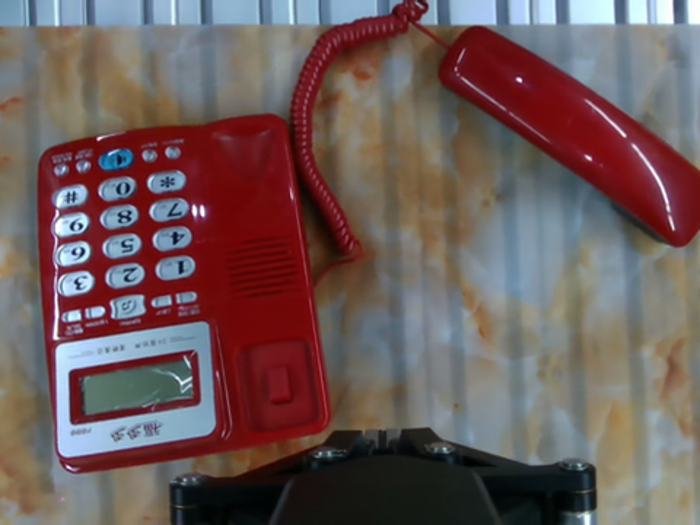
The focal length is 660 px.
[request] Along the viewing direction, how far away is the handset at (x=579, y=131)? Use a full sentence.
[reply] The range from the camera to the handset at (x=579, y=131) is 39.7 cm.
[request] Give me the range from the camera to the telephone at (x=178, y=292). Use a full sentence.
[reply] The telephone at (x=178, y=292) sits 40.6 cm from the camera.
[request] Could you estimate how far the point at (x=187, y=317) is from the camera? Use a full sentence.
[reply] Measured from the camera, the point at (x=187, y=317) is 40.3 cm away.
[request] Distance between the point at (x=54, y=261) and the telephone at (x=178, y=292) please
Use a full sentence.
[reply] The distance from the point at (x=54, y=261) to the telephone at (x=178, y=292) is 8.1 cm.
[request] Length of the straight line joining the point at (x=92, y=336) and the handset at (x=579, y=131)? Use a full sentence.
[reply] The vector from the point at (x=92, y=336) to the handset at (x=579, y=131) has a length of 31.9 cm.
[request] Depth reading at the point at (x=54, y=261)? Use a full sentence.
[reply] The image puts the point at (x=54, y=261) at a depth of 41.8 cm.
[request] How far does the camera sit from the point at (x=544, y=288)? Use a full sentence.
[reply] The estimated depth of the point at (x=544, y=288) from the camera is 44.1 cm.
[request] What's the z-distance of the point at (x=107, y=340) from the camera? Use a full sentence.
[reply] The point at (x=107, y=340) sits 40.3 cm from the camera.
